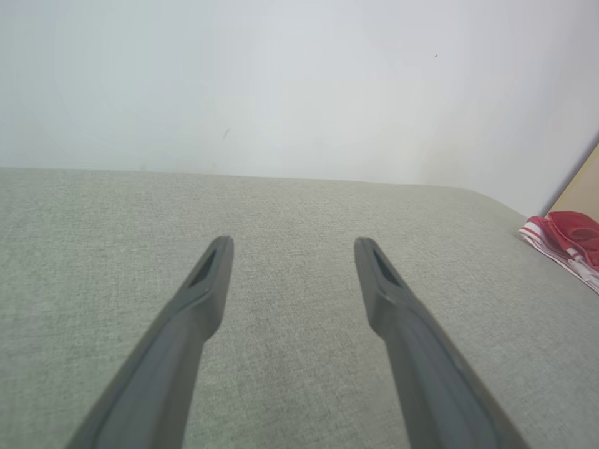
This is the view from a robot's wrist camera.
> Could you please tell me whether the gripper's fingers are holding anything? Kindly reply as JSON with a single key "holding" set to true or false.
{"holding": false}
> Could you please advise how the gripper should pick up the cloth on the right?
Gently pinch a raised fold.
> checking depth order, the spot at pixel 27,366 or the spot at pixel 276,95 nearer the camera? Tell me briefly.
The spot at pixel 27,366 is closer.
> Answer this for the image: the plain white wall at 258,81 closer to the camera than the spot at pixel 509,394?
no
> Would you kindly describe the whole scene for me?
Two dark gripper fingers reach over a mostly empty, speckled grey surface. A bunched-up red and white cloth lies at the right edge. Behind the surface is a plain, pale wall.
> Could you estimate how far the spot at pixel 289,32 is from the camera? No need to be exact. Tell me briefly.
Maybe 47 centimetres.
